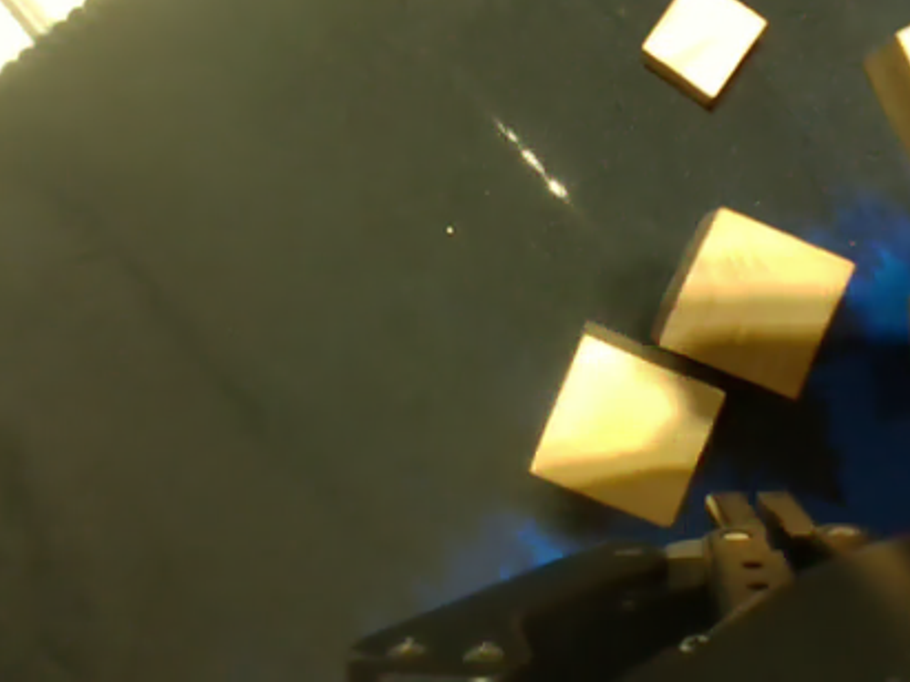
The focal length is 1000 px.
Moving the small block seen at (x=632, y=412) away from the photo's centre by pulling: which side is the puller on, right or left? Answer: right
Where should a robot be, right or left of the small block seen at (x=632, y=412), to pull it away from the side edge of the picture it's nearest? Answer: left
